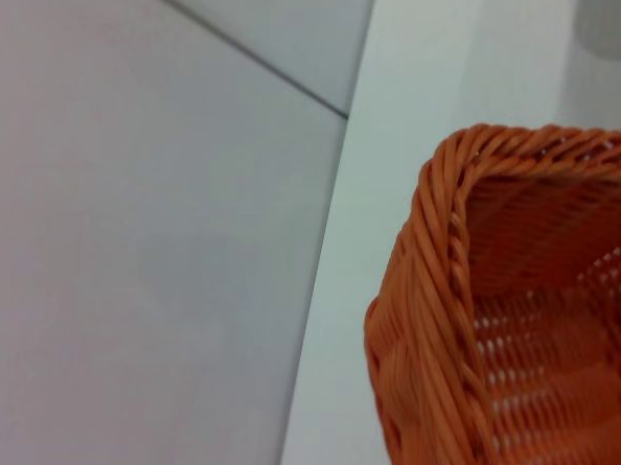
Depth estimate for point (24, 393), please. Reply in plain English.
Judging by eye, point (24, 393) is 0.322 meters from the camera.
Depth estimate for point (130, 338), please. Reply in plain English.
Judging by eye, point (130, 338) is 0.375 meters from the camera.
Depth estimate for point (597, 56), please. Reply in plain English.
Judging by eye, point (597, 56) is 0.392 meters from the camera.
